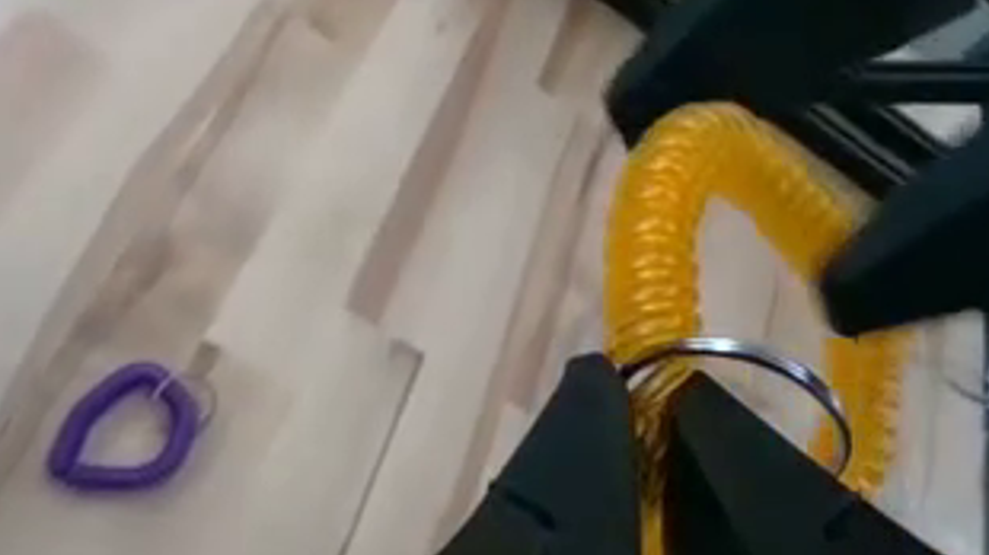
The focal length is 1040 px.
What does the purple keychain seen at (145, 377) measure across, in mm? Best guess: 51 millimeters.
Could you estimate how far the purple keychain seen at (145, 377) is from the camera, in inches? Maybe 15.2 inches.
